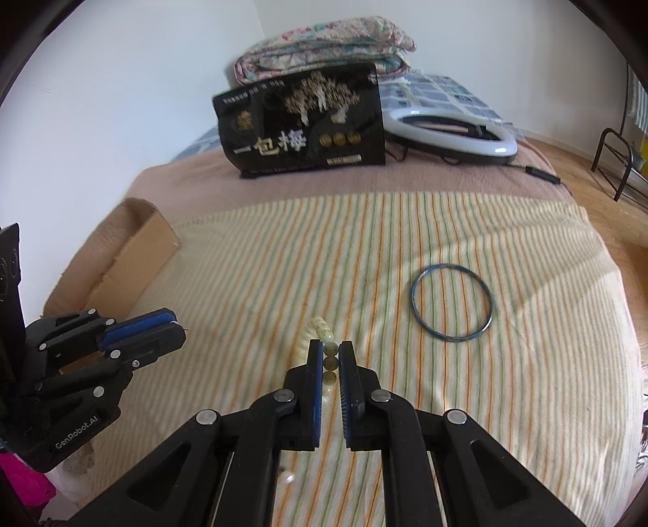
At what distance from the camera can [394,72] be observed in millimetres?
711

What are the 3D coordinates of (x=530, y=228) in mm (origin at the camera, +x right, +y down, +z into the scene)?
(222, -57, 198)

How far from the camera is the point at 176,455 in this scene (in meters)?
0.049

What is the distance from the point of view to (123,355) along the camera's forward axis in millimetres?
100

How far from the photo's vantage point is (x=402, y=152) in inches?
13.11

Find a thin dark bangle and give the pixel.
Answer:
(452,302)

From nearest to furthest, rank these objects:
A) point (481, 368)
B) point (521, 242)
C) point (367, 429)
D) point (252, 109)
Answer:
point (367, 429), point (481, 368), point (521, 242), point (252, 109)

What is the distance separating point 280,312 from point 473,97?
3.298 feet

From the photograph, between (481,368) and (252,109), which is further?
(252,109)

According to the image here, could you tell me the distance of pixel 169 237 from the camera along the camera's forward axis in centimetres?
26.9

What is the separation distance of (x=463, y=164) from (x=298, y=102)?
0.247 m

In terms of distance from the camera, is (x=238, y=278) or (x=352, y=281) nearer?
(x=352, y=281)

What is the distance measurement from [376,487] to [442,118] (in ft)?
1.927

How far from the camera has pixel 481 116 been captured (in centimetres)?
46.9

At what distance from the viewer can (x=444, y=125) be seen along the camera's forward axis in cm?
37.9

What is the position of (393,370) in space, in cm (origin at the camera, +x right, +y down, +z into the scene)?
(4.6, 6.1, 15.9)

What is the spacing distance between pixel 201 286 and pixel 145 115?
2.308 ft

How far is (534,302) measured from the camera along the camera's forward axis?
0.517ft

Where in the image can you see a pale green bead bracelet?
(330, 354)
